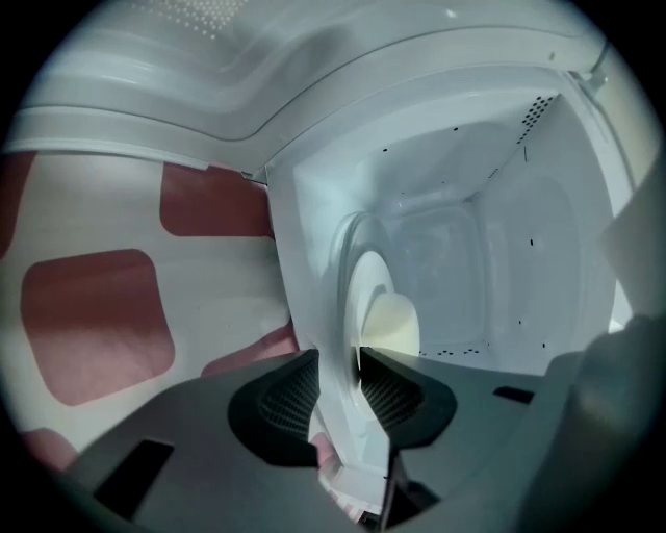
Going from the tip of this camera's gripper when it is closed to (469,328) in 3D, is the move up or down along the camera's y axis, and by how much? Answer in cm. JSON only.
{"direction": "down", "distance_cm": 6.0}

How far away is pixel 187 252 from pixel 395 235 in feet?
1.03

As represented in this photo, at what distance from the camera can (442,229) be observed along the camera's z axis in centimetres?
25.6

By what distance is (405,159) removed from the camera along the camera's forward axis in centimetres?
13.5

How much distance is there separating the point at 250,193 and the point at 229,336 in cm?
10.8

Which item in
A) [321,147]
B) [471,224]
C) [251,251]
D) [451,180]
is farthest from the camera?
[471,224]

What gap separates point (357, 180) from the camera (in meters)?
0.14

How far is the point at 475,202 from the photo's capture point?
0.675 ft

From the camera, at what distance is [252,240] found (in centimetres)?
11.0

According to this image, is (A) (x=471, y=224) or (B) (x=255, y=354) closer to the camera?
(B) (x=255, y=354)

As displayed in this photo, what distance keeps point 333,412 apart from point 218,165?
205mm

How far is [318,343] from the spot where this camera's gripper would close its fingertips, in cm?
2.1

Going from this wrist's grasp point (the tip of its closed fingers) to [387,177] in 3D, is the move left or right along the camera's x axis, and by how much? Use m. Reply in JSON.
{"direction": "right", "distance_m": 0.055}

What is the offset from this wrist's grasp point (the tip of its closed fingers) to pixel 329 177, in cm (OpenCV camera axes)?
(-1.2, -12.6, 0.2)

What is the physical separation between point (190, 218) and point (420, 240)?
328 mm

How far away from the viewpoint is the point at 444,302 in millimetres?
270

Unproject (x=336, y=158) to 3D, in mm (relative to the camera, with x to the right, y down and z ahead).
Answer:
(1, -75, 93)

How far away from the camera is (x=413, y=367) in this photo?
0.204 ft

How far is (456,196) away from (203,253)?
0.33 m

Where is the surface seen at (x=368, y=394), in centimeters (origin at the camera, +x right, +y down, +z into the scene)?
(2.3, 8.4, 8.9)

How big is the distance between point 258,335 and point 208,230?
8.0cm

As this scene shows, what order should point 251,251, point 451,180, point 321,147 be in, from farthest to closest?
1. point 451,180
2. point 251,251
3. point 321,147

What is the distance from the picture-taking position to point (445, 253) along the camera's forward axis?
26.0cm

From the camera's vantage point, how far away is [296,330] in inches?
4.18

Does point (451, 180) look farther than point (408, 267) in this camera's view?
No

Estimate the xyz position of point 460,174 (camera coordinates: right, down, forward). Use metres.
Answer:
(0.166, -0.128, 0.157)

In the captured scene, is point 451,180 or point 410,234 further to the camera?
point 410,234
